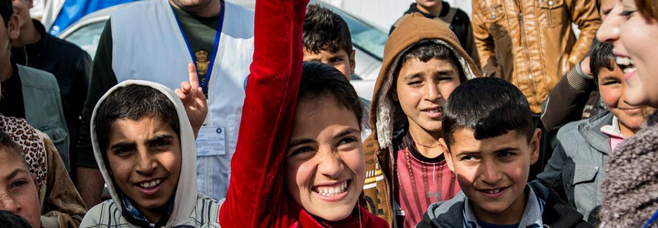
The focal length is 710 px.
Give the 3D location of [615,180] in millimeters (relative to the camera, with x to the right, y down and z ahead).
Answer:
(514, 120, 1297)

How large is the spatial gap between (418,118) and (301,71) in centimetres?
145

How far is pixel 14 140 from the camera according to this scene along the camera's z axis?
7.97ft

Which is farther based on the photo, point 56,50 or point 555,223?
point 56,50

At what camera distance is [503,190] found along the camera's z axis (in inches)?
90.4

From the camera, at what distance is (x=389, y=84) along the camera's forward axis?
9.79 feet

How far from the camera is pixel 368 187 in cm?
277

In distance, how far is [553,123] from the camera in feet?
12.1

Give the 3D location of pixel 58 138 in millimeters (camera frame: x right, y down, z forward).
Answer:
(-1278, 118, 3308)

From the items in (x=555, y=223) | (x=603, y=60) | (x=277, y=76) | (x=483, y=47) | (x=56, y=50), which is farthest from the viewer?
(x=483, y=47)

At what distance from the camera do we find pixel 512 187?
230 cm

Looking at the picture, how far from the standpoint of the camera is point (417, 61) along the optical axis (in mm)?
2937

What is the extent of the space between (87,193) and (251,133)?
1774mm

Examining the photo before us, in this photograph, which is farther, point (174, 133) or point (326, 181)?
point (174, 133)

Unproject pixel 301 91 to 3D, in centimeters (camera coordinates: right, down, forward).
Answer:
(-6, -5, 159)

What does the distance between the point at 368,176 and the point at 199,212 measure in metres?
0.72

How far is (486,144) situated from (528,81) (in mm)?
2714

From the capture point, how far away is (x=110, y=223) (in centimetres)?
233

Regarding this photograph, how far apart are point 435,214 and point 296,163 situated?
0.94m

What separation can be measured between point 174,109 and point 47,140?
646 mm

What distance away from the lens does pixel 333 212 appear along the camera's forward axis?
158 centimetres

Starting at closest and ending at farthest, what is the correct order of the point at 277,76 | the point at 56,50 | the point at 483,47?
the point at 277,76
the point at 56,50
the point at 483,47

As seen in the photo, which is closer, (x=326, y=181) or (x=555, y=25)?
(x=326, y=181)
